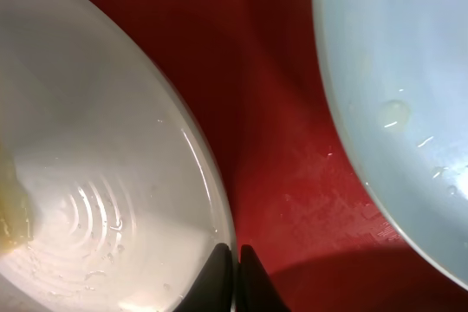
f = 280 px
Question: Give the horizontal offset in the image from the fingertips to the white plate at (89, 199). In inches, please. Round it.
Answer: That's 2 in left.

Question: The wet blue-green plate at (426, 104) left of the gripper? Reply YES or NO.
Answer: NO

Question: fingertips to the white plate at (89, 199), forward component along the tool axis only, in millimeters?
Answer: 25 mm ahead.

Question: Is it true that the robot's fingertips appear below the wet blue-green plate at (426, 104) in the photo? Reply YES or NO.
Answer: YES.

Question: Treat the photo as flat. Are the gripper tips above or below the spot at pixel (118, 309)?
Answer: The gripper tips appear above the spot at pixel (118, 309) in the photo.

